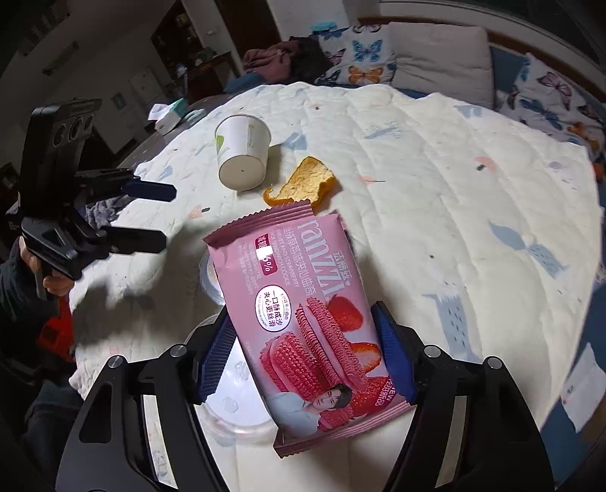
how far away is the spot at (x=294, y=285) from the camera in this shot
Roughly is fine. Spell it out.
Ten centimetres.
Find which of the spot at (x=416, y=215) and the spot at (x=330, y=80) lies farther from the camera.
The spot at (x=330, y=80).
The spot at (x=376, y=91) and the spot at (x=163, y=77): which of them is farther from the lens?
The spot at (x=163, y=77).
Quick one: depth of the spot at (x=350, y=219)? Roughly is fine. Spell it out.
Twenty centimetres.
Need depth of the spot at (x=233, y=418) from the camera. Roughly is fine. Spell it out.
Thirteen centimetres.
